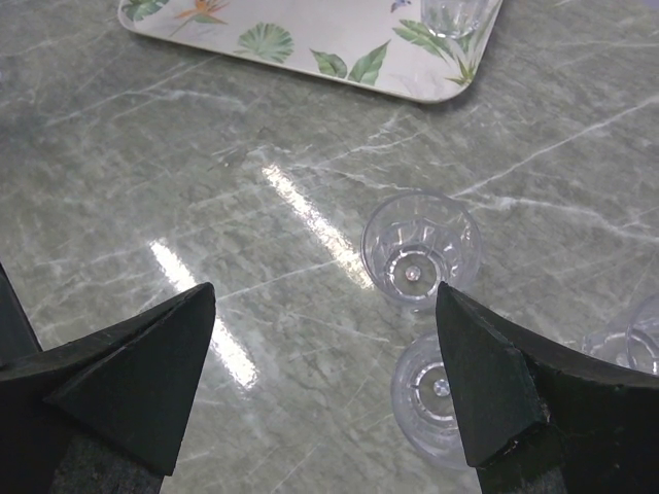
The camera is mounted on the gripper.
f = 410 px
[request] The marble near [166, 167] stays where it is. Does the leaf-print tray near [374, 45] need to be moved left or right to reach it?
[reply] left
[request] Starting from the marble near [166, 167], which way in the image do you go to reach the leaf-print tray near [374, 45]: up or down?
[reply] up
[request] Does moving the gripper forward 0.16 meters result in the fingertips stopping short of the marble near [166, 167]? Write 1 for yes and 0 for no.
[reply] 1
